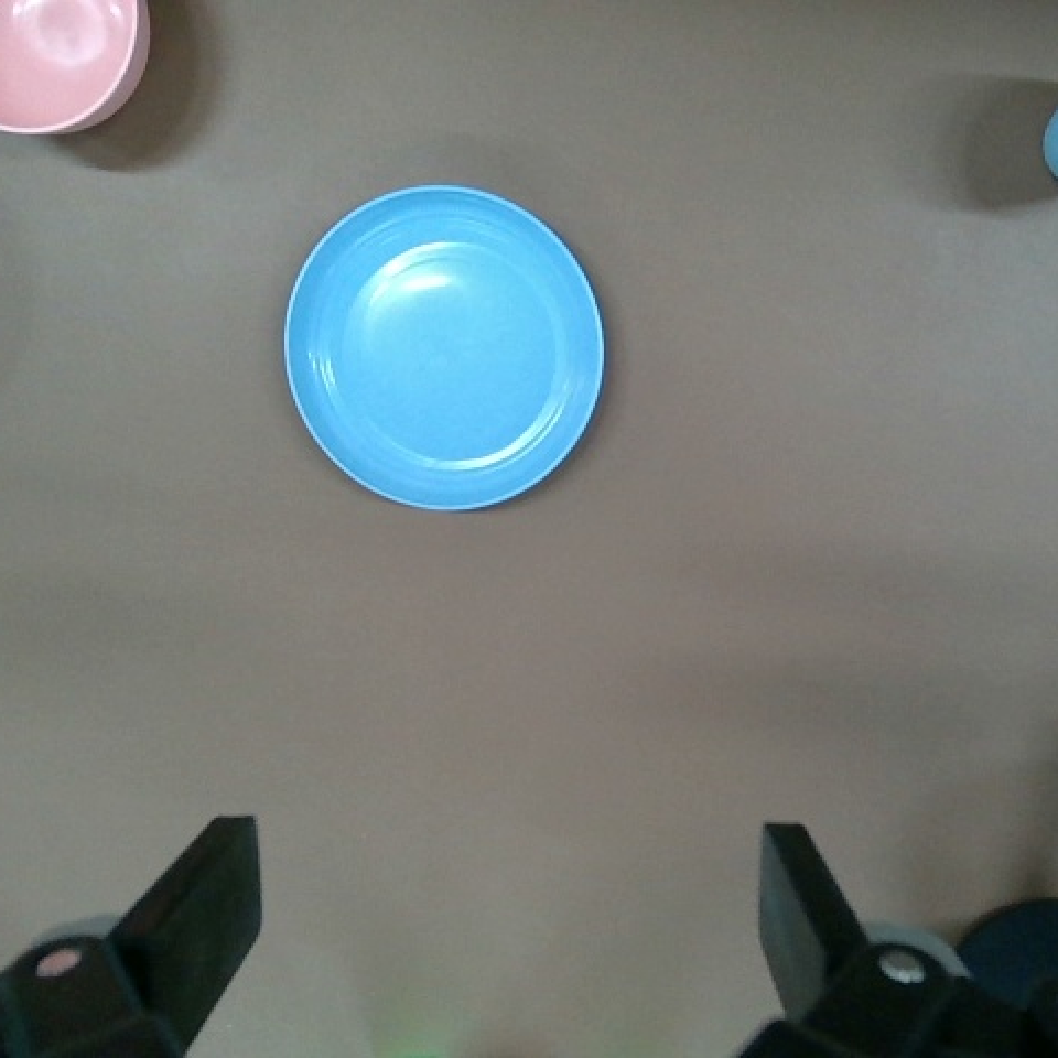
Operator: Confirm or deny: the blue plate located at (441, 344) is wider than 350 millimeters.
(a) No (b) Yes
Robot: (a)
